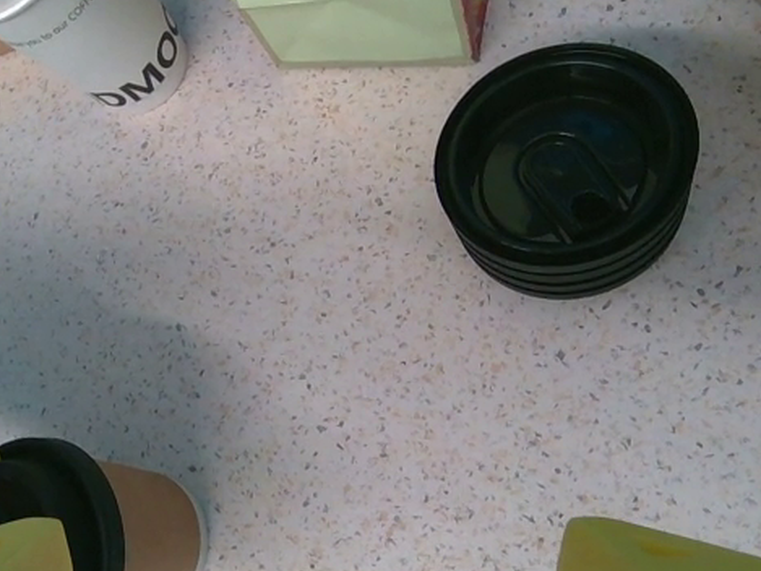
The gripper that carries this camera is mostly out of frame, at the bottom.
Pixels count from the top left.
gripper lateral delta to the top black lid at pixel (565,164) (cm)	9.8 right
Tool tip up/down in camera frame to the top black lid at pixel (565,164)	up
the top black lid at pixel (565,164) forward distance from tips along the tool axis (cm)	17.4
